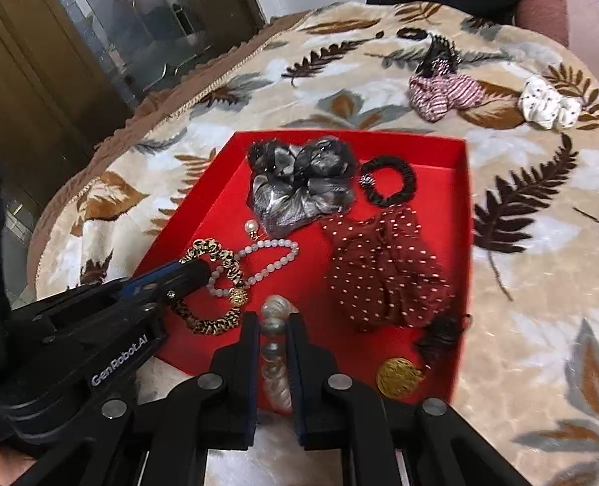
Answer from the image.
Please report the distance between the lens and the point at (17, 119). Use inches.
19.1 inches
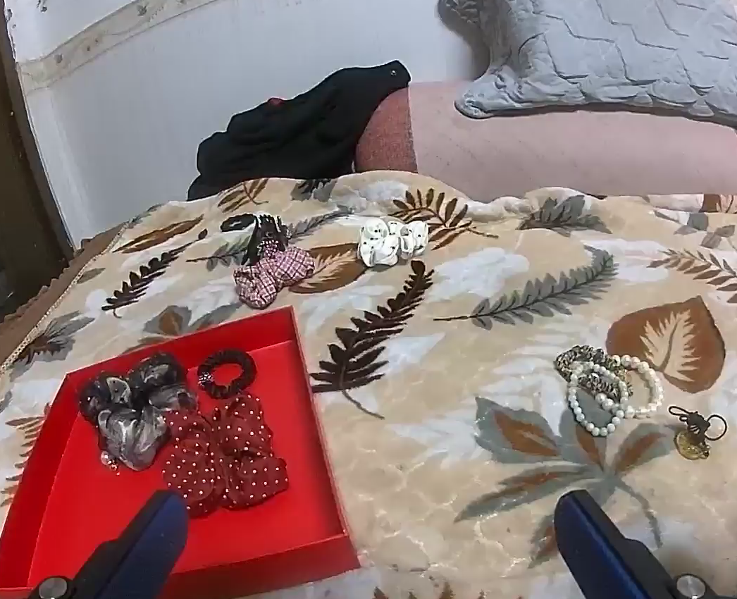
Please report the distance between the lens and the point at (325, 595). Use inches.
6.9 inches
